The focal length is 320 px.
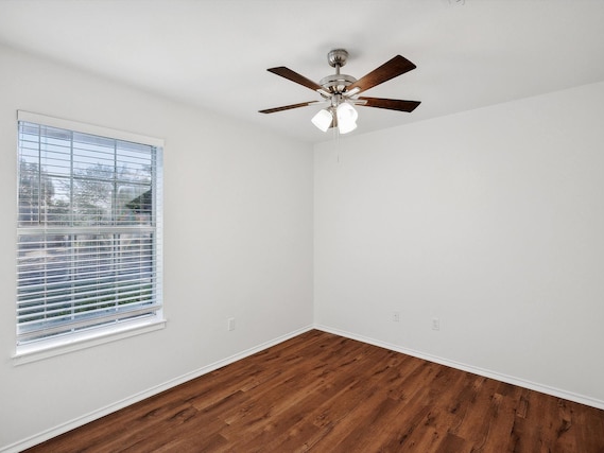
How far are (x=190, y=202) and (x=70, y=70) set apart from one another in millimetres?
1278

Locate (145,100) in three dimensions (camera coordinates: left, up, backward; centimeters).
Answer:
(129, 105, -267)

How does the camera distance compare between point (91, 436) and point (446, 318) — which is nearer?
point (91, 436)

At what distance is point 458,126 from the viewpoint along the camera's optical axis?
318 cm

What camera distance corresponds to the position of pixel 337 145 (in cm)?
414

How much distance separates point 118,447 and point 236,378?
1085 mm

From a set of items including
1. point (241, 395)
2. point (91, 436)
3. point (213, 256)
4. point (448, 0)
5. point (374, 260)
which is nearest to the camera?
point (448, 0)

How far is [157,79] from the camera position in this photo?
2.44 metres

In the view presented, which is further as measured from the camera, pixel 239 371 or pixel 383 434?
pixel 239 371

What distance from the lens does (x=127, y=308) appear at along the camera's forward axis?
2604 mm

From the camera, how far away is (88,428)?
2.26 meters

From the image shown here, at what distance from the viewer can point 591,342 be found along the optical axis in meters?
2.54

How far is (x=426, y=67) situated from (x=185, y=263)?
2.52 meters

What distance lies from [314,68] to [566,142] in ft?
7.07

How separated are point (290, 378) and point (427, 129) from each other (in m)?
2.85

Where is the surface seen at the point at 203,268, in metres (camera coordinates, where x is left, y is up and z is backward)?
(0.95, -0.41, -3.10)

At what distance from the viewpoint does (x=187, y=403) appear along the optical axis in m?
2.58

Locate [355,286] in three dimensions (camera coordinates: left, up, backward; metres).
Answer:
(-0.66, -0.76, -4.01)

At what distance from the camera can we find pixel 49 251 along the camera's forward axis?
86.2 inches

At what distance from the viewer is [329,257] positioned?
14.0ft

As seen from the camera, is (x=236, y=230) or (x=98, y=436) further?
(x=236, y=230)

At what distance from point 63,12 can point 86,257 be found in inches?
61.0

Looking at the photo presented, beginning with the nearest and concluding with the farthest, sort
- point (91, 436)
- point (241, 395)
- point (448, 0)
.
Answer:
1. point (448, 0)
2. point (91, 436)
3. point (241, 395)
